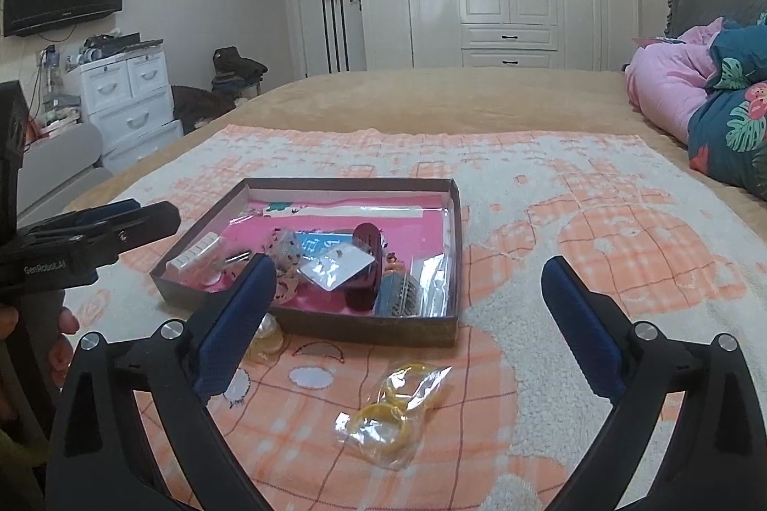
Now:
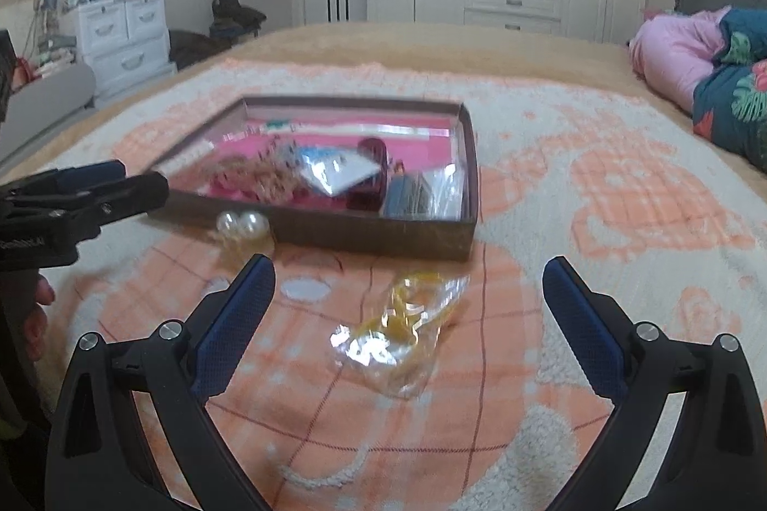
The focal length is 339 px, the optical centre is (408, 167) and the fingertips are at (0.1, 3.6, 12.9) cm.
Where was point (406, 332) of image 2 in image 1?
[395, 418]
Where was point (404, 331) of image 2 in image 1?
[393, 417]
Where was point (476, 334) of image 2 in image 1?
[456, 416]
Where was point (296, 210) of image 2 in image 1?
[300, 310]
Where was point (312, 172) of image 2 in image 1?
[312, 268]
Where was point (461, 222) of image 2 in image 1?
[445, 317]
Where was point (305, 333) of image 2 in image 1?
[313, 416]
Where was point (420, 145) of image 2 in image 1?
[414, 223]
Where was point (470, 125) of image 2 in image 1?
[459, 206]
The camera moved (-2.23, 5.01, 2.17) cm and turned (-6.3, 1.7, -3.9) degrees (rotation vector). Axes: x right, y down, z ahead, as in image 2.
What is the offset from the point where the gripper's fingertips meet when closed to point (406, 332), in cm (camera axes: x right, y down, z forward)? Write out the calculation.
Match in image 1: (395, 418)
Lens distortion: too large to triangulate
Depth ≈ 16.6 cm
Right of the camera ≈ -0.1 cm
Down from the camera ≈ 8.9 cm
Offset = (right, down, depth) - fingertips = (-0.1, 8.9, 16.6) - (0.1, 3.6, 12.9) = (-0.2, 5.3, 3.7) cm
Between the fingers? no
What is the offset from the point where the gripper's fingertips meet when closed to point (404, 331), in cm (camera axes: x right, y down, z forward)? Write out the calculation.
Match in image 1: (393, 417)
Lens distortion: too large to triangulate
Depth ≈ 16.6 cm
Right of the camera ≈ -0.2 cm
Down from the camera ≈ 8.8 cm
Offset = (right, down, depth) - fingertips = (-0.2, 8.8, 16.6) - (0.1, 3.6, 12.9) = (-0.3, 5.2, 3.7) cm
Between the fingers? no
